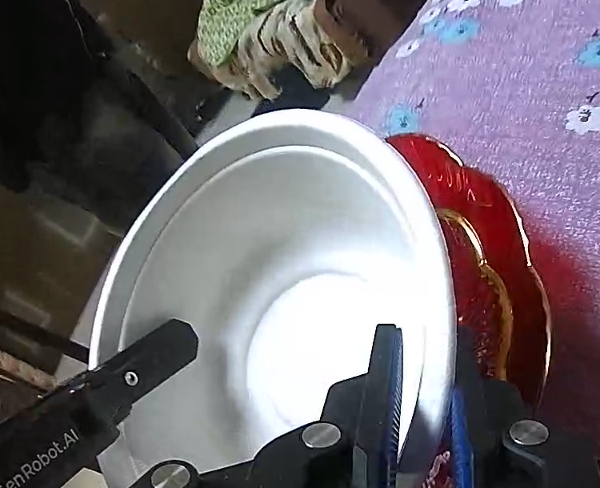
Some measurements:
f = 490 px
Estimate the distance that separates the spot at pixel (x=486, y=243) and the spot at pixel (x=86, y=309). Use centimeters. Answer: 317.2cm
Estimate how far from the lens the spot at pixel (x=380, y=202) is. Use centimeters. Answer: 14.6cm
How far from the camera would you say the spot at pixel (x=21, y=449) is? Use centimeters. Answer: 10.4cm
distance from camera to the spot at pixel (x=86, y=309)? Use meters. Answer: 2.936m
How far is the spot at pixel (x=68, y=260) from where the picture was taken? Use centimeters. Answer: 283.4cm
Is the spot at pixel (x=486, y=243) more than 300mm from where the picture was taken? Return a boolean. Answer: False
